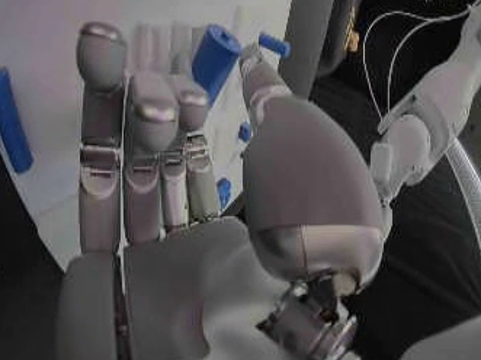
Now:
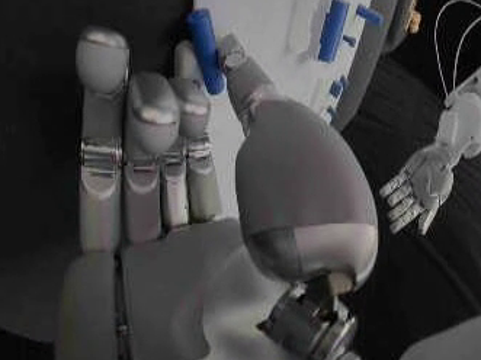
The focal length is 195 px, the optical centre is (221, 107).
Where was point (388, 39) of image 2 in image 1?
[324, 62]
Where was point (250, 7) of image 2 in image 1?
[58, 77]
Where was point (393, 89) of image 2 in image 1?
[336, 108]
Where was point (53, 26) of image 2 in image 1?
moved
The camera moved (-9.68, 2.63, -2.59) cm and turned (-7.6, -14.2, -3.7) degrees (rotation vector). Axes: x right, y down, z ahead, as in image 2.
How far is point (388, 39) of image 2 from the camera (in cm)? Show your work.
Same point in image 1: (324, 62)
Lens distortion: too large to triangulate
Depth ~ 112.1 cm
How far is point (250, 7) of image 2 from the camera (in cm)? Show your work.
Same point in image 1: (58, 77)
Lens distortion: too large to triangulate
Depth ~ 14.1 cm
